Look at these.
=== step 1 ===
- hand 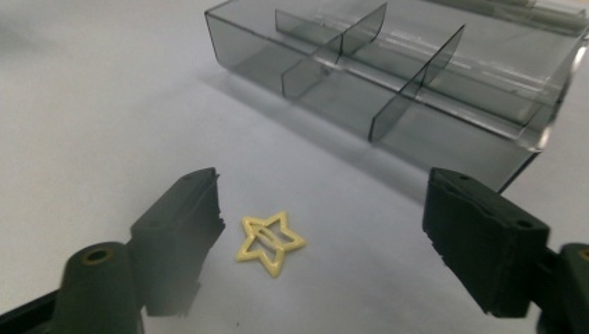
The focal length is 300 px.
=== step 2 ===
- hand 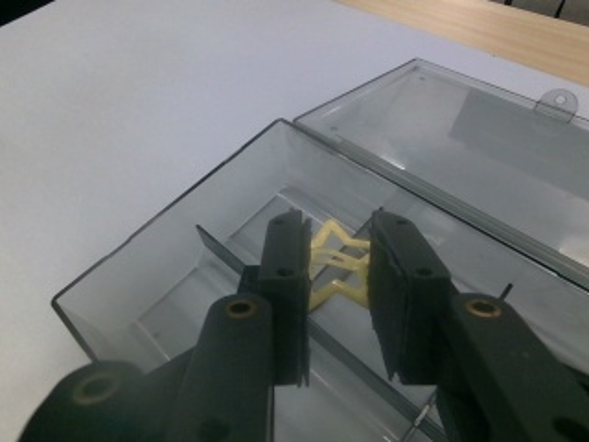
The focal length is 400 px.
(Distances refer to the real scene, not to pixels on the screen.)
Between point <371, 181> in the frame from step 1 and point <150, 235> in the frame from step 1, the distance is 11.2 centimetres.
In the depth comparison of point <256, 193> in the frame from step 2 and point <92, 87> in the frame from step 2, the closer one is point <256, 193> in the frame from step 2.
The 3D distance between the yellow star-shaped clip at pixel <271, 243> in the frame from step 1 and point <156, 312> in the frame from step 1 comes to 6.8 centimetres.
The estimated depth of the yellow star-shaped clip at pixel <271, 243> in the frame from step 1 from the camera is 13.2 centimetres.
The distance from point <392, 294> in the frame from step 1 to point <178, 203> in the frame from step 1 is 9.0 centimetres.
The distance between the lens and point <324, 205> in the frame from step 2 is 20.6 centimetres.
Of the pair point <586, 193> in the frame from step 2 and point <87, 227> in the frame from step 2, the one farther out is point <87, 227> in the frame from step 2.
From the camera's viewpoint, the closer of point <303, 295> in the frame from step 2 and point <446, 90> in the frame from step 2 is point <303, 295> in the frame from step 2.
